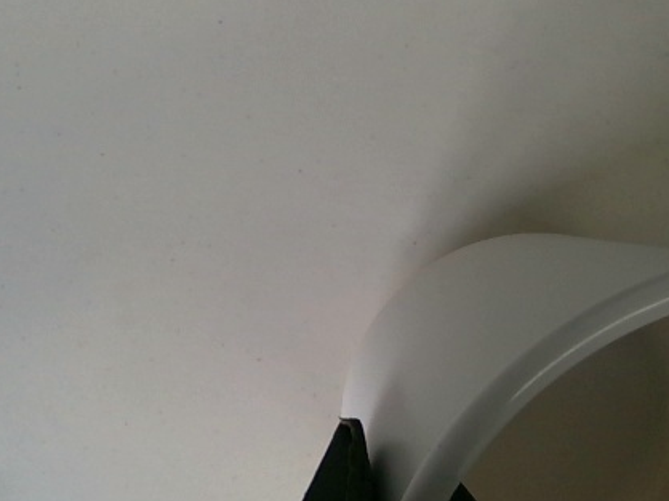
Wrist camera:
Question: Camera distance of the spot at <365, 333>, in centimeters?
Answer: 16.1 centimetres

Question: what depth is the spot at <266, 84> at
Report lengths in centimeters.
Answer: 15.8 centimetres

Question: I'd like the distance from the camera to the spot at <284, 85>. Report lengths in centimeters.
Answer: 15.8 centimetres

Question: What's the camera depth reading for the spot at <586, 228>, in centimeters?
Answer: 16.2 centimetres

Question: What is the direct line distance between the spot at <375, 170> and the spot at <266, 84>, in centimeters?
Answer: 3.4 centimetres

